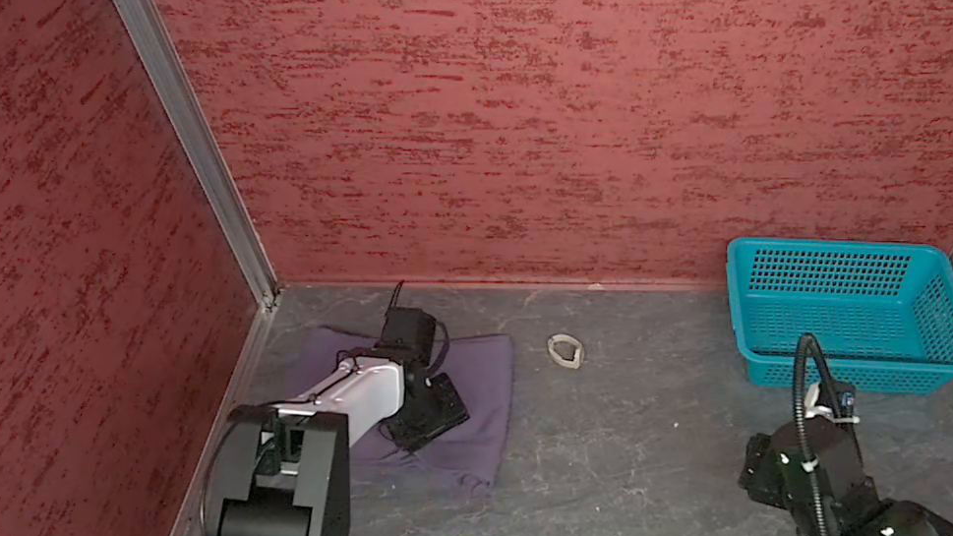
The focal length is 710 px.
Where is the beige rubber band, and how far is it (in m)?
(574, 363), 1.117 m
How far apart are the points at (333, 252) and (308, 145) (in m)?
0.218
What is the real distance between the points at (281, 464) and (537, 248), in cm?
69.9
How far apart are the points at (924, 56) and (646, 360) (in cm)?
56.9
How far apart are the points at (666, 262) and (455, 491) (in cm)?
53.8
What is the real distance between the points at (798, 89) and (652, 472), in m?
0.569
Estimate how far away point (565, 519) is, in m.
0.966
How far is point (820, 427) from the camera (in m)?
0.644
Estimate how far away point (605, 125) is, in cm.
101.7
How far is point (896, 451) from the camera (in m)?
1.044
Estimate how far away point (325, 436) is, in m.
0.556
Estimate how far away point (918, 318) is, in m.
1.170
